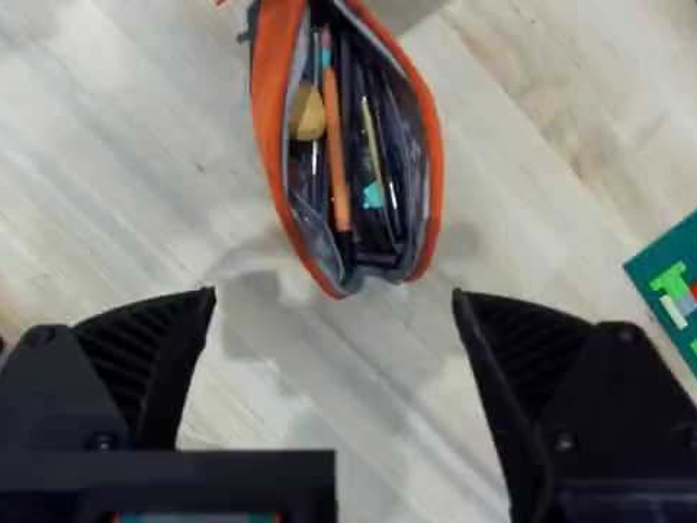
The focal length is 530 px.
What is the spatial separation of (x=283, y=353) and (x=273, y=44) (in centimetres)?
23.1

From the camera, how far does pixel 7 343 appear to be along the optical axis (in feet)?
1.30

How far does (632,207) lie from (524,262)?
100 millimetres

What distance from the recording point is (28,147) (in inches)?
15.04

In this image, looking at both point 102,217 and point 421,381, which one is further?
point 421,381

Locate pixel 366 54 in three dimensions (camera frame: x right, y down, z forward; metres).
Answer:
(0.012, -0.142, 0.362)

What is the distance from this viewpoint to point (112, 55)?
0.38 meters

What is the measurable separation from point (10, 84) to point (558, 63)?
0.41 metres

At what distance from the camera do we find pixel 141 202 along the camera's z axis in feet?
1.30

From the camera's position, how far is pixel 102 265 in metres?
0.40

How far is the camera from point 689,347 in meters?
0.46

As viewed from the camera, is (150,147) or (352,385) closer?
(150,147)

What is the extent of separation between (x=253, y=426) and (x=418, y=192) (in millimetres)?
230

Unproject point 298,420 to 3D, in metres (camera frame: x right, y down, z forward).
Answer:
(-0.041, 0.129, 0.432)

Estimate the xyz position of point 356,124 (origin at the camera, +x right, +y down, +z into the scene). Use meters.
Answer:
(0.005, -0.099, 0.381)

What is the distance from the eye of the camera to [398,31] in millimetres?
404

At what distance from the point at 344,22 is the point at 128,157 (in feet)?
0.61

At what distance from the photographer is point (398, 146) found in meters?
0.38

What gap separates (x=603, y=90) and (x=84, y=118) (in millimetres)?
401

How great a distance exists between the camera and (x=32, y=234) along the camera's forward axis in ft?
1.28
